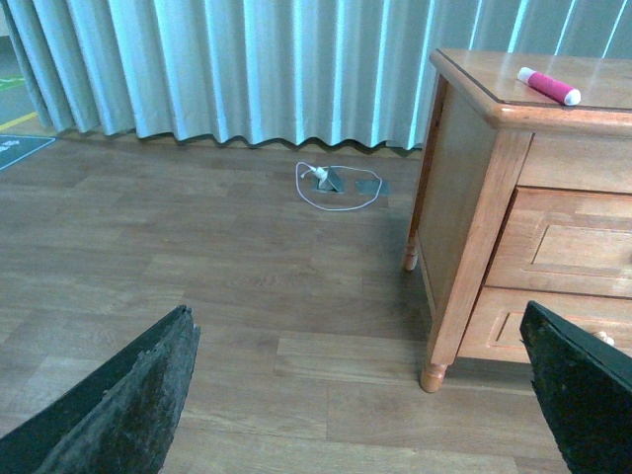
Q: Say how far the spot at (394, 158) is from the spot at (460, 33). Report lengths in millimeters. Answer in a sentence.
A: Measured point to point, the spot at (394, 158) and the spot at (460, 33) are 532 millimeters apart.
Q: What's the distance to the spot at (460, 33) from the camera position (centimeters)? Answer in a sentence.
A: From where the picture was taken, the spot at (460, 33) is about 145.9 centimeters away.
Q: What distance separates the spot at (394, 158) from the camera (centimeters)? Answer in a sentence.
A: The spot at (394, 158) is at a depth of 173.3 centimeters.
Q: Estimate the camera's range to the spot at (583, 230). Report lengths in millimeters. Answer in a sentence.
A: From where the picture was taken, the spot at (583, 230) is about 485 millimeters away.
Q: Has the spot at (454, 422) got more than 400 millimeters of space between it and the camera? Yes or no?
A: yes
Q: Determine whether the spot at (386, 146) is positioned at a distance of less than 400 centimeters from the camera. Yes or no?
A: yes
